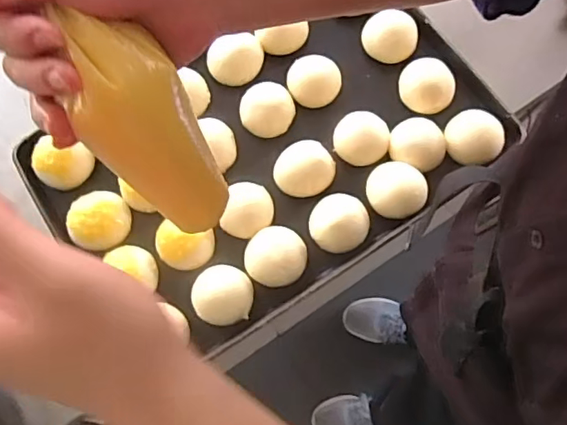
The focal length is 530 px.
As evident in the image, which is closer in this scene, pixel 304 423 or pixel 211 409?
pixel 211 409

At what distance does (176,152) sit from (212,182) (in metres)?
0.030

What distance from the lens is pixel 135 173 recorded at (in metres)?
0.299

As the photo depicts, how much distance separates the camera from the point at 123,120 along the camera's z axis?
0.285m

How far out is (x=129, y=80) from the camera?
281 mm

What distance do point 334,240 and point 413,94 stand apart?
0.767ft

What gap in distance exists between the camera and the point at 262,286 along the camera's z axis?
67.4 centimetres

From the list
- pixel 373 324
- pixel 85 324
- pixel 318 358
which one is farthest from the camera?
pixel 318 358

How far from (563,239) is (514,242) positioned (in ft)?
0.169

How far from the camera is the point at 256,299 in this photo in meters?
0.672

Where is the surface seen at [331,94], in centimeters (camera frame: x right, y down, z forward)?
(6.9, -17.0, 76.3)

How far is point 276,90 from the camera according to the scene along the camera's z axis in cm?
73.9

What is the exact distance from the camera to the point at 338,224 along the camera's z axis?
0.673 meters

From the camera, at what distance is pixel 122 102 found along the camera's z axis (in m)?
0.281

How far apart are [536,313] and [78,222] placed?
1.835 feet

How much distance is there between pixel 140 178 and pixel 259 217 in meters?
0.390

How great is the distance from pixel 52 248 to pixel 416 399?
0.663 m

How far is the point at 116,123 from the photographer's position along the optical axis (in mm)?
284

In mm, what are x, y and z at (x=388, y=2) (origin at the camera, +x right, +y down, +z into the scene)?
(71, -143, 362)

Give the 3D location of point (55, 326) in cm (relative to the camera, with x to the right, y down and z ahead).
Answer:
(-9.0, 4.5, 20.8)

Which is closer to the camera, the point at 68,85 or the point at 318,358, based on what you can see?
the point at 68,85

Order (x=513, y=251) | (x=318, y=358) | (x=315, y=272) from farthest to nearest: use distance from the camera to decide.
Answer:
(x=318, y=358), (x=315, y=272), (x=513, y=251)

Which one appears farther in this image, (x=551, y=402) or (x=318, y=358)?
(x=318, y=358)
